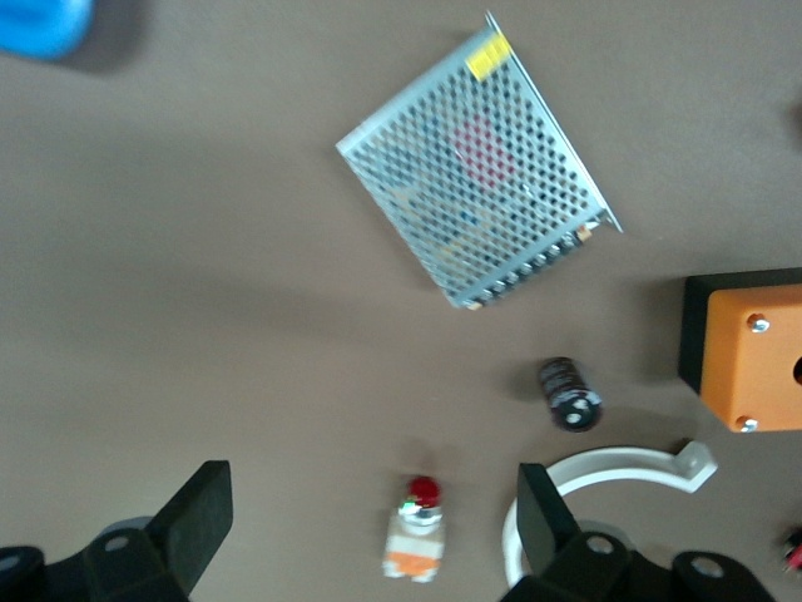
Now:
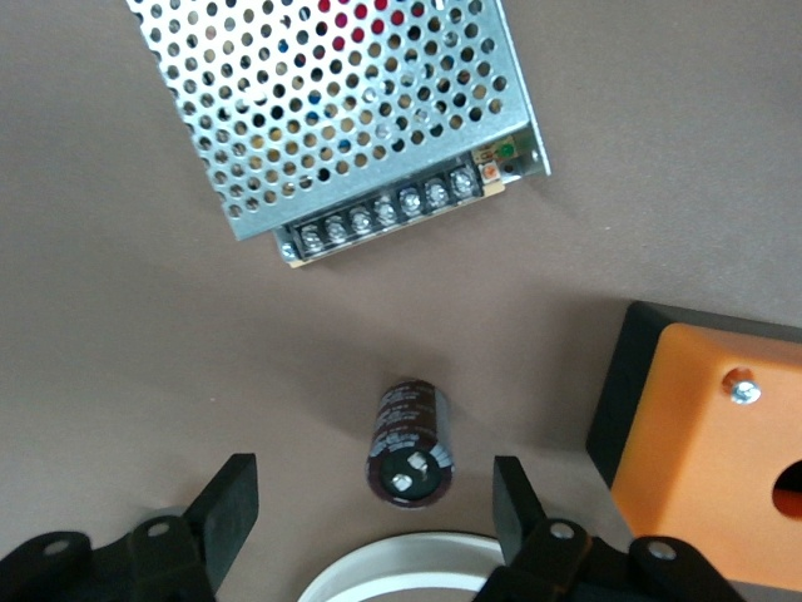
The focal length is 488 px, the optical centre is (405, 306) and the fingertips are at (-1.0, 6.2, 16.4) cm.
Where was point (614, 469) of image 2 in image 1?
[699, 383]
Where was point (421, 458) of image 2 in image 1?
[581, 402]
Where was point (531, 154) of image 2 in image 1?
[608, 221]
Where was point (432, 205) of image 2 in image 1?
[553, 257]
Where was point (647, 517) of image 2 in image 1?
[724, 405]
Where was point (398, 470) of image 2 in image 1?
[568, 412]
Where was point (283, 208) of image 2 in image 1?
[478, 285]
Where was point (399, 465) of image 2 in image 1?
[568, 409]
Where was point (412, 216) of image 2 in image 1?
[542, 266]
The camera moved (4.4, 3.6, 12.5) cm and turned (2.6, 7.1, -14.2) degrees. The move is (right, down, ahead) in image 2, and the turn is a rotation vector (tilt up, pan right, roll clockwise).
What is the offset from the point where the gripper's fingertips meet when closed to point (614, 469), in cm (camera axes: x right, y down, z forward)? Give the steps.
Same point in image 1: (699, 383)
Lens distortion: small, but the parallax is too slight for a reliable depth
Depth by eye ≈ 17.6 cm
Right of the camera = (x - centre x) · depth / focal length = (614 - 405) · 17.6 / 488 = 7.5 cm
Down from the camera = (y - centre y) · depth / focal length = (469 - 306) · 17.6 / 488 = 5.9 cm
Offset = (right, down, depth) - fingertips = (7.5, 5.9, 17.6) - (-1.0, 6.2, 16.4) = (8.5, -0.3, 1.2) cm
Would the fingertips close on that exact spot? no
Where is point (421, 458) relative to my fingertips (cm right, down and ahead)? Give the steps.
Same point in image 1: (581, 402)
Lens distortion: small
Corrected for the turn = (581, 402) rotated by (-2.6, -7.1, 14.2) degrees = (487, 454)
Shift in x = 487 - 421 = 66 px
Pixels from centre = 487 - 405 = 82 px
Depth = (focal length · move right - pixels from centre · move ahead) / shift = (488 · 4.4 - 82 · 12.5) / 66 = (2147.2 - 1025) / 66 = 1122.2 / 66 = 17.0 cm
Right of the camera = (x - centre x) · depth / focal length = (421 - 405) · 17.0 / 488 = 0.6 cm
Down from the camera = (y - centre y) · depth / focal length = (458 - 306) · 17.0 / 488 = 5.3 cm
Offset = (right, down, depth) - fingertips = (0.6, 5.3, 17.0) - (-1.0, 6.2, 16.4) = (1.6, -0.9, 0.6) cm
Would the fingertips close on that exact spot? maybe
